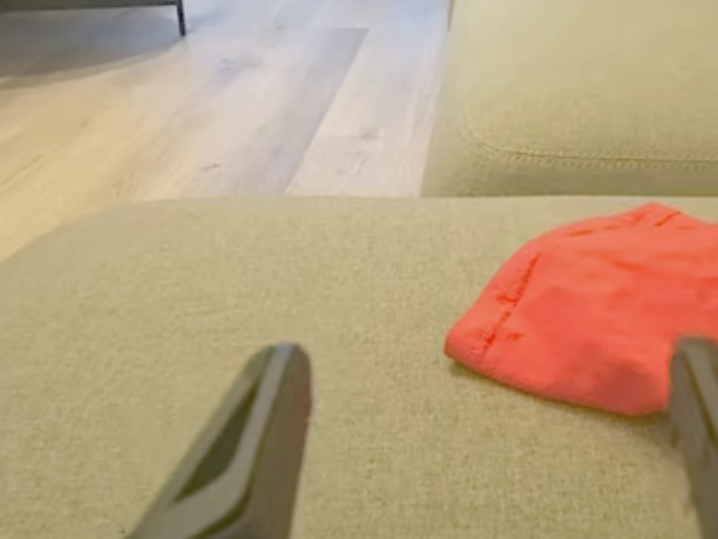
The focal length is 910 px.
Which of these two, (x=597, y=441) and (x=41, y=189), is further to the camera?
(x=41, y=189)

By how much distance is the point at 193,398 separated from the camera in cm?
35.4

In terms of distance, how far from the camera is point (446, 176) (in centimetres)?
76.3

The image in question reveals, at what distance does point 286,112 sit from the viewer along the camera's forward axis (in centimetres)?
188.8

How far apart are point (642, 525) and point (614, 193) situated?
456 millimetres

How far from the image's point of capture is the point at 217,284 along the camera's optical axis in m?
0.438

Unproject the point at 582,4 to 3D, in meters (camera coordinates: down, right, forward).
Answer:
(-0.298, 0.251, 1.007)

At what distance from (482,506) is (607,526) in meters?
0.040

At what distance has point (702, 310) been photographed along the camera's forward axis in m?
0.325

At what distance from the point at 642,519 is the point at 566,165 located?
45.4cm

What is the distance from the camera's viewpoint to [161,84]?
2061 millimetres

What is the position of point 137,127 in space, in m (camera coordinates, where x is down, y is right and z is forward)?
(-0.268, -0.414, 1.809)

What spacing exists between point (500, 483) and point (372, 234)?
0.687 feet

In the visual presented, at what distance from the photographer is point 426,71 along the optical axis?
2137 millimetres

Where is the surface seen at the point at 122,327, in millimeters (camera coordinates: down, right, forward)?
(25, -101, 410)

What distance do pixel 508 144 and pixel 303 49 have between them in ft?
5.549

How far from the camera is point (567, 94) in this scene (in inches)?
29.82

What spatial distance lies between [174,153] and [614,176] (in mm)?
1124

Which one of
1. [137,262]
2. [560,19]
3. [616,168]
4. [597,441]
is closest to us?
[597,441]

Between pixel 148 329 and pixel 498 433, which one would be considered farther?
pixel 148 329

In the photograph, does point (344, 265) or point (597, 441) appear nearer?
point (597, 441)

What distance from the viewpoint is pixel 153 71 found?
214.3cm

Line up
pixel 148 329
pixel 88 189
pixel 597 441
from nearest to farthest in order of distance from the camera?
pixel 597 441 < pixel 148 329 < pixel 88 189
